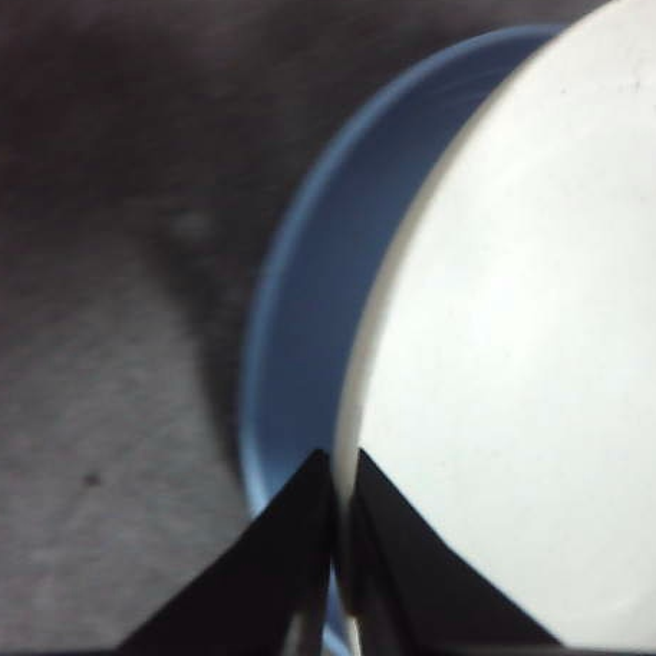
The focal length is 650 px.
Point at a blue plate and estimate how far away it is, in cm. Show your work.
Position in the image: (353, 197)
Opposite edges: (241, 456), (465, 40)
Apparent size = sqrt((465 - 241)**2 + (456 - 40)**2) = 472 px
Real size ~ 13.1 cm
Distance from the camera = focal length * real size / apparent size = 650 * 13.1 / 472 = 18.0 cm
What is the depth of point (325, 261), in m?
0.175
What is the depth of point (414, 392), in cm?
12.2
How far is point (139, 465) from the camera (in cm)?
17.0
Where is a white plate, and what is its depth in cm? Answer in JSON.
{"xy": [567, 386], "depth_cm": 15.1}
